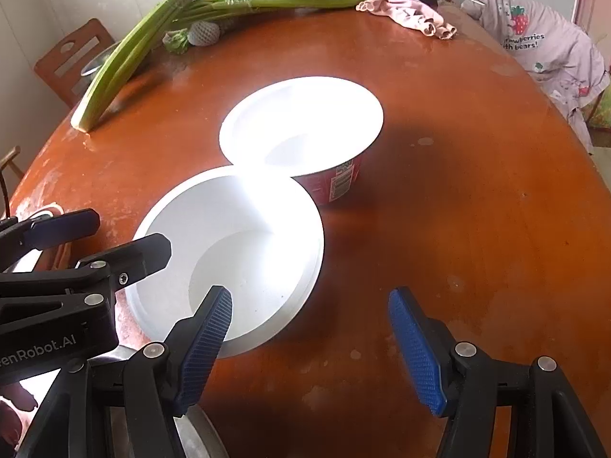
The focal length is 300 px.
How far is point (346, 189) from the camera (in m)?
0.20
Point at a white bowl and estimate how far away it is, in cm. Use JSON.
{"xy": [306, 125], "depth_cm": 23.8}
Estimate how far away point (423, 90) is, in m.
0.28
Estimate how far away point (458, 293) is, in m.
0.16
